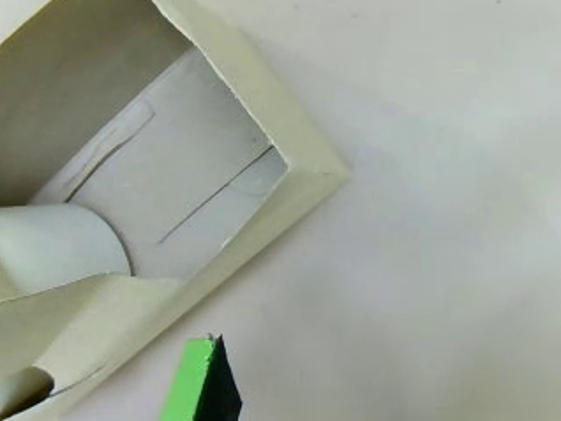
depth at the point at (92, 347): 195 mm
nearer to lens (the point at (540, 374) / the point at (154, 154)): the point at (540, 374)
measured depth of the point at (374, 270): 239 mm
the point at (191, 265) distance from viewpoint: 260 mm
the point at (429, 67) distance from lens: 234 mm
